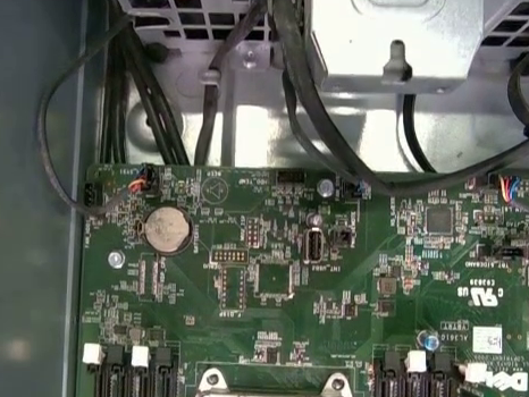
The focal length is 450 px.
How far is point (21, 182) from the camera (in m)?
0.158
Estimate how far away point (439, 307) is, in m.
0.201
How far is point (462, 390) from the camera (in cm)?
18.7
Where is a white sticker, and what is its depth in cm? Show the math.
Pixel: (487, 336)
Edges: (472, 340), (502, 340)
Span in pixels = 502 - 472 = 30 px
Physical span ≈ 1.3 cm
Distance from the camera = focal length × physical span / span in pixels = 450 × 1.3 / 30 = 19.5 cm
